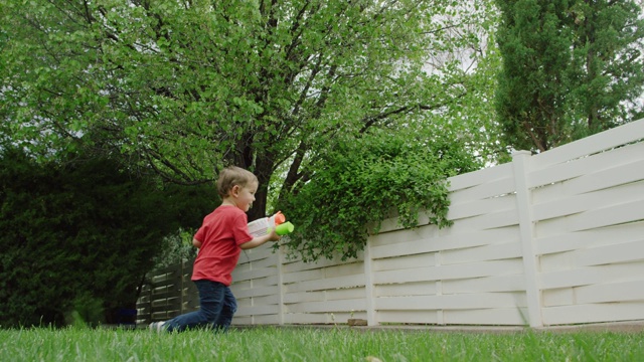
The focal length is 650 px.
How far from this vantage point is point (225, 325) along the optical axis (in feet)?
18.6

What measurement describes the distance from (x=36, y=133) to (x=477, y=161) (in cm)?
603

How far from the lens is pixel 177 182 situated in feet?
34.4

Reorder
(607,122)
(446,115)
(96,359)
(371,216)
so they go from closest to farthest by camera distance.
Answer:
(96,359)
(371,216)
(607,122)
(446,115)

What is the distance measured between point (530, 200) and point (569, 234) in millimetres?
520

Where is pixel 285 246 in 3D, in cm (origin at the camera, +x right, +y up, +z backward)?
(-53, -95, -941)

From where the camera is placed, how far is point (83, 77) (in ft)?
28.5

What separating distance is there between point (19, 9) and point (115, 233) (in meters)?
3.60

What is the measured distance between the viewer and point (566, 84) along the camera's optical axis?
8.92 meters

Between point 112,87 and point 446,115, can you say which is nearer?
point 112,87

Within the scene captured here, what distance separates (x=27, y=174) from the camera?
952 centimetres

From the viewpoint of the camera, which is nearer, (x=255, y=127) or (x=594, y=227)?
(x=594, y=227)

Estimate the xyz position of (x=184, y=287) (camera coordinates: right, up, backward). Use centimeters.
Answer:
(-271, -209, -1288)

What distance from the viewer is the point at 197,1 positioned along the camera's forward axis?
28.1 ft

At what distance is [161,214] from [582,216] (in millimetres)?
7520

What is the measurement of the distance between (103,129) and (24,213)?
1.61 m

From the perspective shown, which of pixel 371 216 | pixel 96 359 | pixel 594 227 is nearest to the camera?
pixel 96 359

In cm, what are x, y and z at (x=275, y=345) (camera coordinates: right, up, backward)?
(-20, -70, -280)

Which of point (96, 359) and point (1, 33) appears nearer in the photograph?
point (96, 359)

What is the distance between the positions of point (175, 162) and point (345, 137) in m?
4.07

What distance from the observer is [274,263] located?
9.61m

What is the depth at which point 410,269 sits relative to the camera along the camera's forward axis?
7.03m

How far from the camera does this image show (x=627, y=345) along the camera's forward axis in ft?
9.37
